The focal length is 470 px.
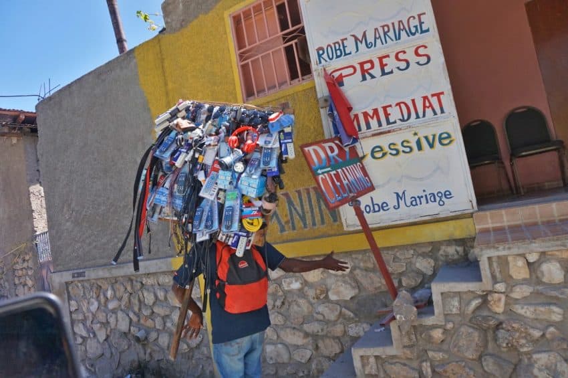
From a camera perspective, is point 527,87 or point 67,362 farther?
point 527,87

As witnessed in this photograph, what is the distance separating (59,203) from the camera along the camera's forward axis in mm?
7645

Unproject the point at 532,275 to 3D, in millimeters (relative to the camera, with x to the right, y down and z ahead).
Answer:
(1696, 592, 3219)

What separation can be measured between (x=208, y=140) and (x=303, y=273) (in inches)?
95.1

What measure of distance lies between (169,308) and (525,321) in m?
4.42

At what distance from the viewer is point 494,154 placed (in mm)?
5801

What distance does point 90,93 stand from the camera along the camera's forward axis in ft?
23.2

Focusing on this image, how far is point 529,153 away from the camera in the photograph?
5457mm

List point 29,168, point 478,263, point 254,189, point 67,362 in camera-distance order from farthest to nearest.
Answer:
point 29,168 → point 478,263 → point 254,189 → point 67,362

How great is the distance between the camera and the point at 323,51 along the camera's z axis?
4.60 metres

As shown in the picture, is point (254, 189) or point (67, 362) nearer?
point (67, 362)

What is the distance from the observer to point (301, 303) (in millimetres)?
5074

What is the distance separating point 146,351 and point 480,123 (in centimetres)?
539

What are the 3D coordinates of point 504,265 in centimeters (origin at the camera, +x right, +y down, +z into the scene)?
(152, 53, 327)

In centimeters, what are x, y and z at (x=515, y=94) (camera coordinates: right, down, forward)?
(283, -115, 578)

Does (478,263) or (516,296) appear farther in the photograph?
(478,263)

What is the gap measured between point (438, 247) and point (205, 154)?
240 cm

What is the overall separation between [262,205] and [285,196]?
6.78ft

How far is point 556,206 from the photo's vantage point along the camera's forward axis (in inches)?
142

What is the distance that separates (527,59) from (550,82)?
40 cm

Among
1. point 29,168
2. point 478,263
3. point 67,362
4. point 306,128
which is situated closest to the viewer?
point 67,362

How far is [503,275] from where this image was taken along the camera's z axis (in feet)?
10.7

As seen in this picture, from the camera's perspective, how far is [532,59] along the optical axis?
5.66 m
